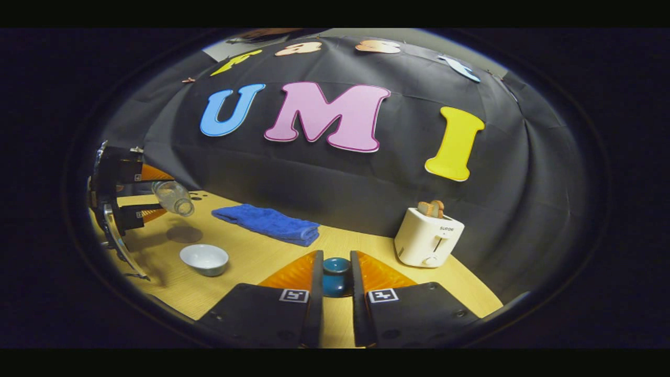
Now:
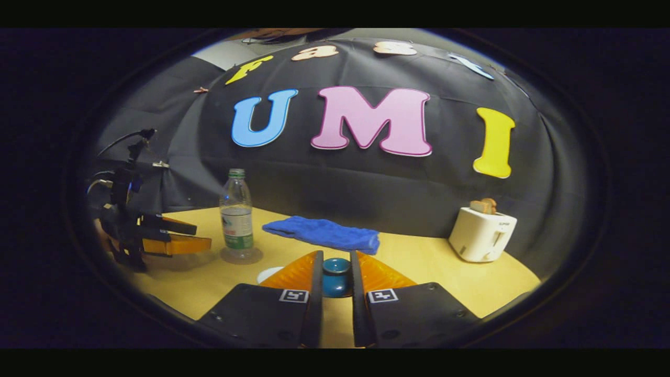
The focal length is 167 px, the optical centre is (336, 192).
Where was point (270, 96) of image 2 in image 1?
[240, 89]
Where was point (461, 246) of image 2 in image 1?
[400, 247]
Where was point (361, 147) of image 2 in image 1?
[308, 140]
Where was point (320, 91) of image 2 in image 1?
[284, 86]
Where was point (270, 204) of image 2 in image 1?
[226, 191]
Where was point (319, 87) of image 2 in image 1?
[284, 82]
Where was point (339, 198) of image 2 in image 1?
[285, 189]
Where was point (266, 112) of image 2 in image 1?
[232, 104]
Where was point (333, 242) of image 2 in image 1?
[269, 231]
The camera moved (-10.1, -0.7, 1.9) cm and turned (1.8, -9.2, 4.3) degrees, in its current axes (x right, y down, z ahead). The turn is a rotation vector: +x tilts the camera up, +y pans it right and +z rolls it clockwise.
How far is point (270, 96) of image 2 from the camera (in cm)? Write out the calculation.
Match in image 1: (240, 89)
Lens distortion: too large to triangulate
Depth by eye ≈ 61.0 cm
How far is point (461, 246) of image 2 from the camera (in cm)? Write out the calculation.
Match in image 1: (400, 247)
Lens distortion: too large to triangulate
Depth by eye ≈ 35.1 cm
